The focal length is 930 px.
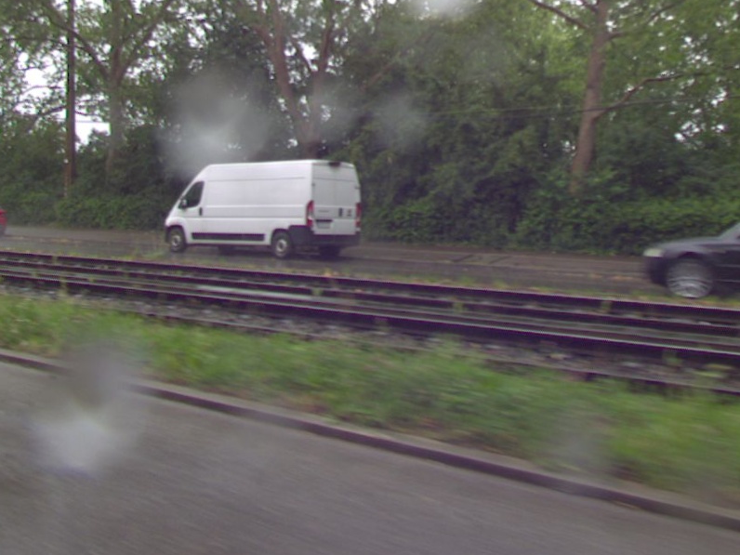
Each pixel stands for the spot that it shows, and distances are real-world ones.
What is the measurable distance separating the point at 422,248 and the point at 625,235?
6.24 metres

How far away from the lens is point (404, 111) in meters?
29.5

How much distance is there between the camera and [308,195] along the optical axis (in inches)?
895

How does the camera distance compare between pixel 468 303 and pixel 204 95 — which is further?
pixel 204 95

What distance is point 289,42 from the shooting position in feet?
114

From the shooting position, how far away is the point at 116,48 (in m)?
38.5

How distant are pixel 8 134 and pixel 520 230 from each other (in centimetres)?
3393

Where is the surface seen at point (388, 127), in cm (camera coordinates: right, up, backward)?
(57, 469, -2961)

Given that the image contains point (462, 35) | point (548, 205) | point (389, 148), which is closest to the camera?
point (548, 205)

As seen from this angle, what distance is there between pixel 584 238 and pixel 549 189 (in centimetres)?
159

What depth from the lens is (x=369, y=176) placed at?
93.4ft

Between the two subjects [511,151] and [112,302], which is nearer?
[112,302]

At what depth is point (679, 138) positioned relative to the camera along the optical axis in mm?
25112

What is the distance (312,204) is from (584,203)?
7.43 metres

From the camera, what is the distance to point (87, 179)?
39.0m

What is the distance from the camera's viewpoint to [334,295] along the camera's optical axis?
39.9 feet

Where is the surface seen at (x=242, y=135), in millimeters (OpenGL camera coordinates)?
(-4421, 4775, -31613)

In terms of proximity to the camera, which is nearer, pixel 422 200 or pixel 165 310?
pixel 165 310

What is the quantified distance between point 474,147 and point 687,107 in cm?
653

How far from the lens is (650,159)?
942 inches

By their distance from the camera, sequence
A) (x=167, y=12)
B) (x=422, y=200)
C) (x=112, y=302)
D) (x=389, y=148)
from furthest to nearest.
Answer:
(x=167, y=12) → (x=389, y=148) → (x=422, y=200) → (x=112, y=302)

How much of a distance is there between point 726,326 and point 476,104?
63.8 feet

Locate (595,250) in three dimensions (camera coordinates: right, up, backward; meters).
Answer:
(5.92, 0.72, -24.52)
